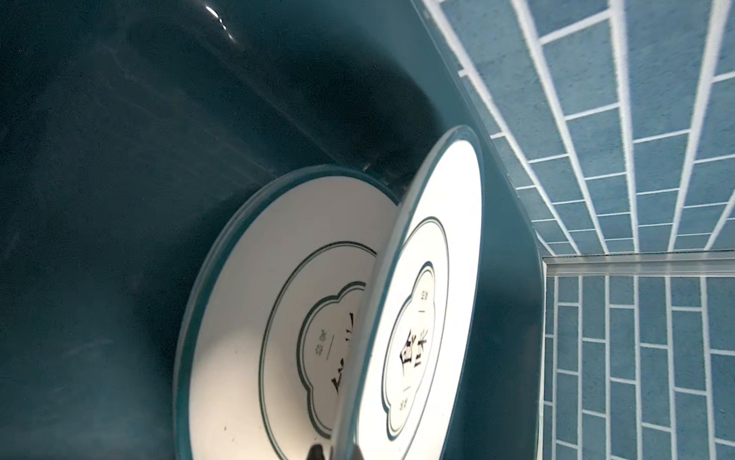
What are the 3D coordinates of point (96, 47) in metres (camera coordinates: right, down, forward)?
(-0.089, -0.055, 0.105)

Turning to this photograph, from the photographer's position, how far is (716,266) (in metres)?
0.612

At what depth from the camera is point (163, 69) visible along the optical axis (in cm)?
12.3

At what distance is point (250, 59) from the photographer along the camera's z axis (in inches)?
5.74

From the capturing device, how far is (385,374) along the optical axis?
0.139 meters

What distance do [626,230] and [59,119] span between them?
667mm

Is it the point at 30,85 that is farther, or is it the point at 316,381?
the point at 316,381

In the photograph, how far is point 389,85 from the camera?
6.39 inches

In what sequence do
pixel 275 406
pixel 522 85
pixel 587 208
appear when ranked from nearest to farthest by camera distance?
pixel 275 406, pixel 522 85, pixel 587 208

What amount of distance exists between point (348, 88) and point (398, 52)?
0.093 feet

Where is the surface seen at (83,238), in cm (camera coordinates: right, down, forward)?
(-9.4, 0.3, 9.9)

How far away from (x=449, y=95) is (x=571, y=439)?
74.1 cm

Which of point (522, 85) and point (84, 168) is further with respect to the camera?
point (522, 85)

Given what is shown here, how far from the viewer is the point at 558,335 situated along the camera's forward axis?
28.16 inches

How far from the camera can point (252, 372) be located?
11.3cm

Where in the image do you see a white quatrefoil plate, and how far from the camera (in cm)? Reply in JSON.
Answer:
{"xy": [429, 303], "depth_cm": 17.8}

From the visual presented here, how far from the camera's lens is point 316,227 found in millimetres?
148

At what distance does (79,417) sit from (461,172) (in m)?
0.170
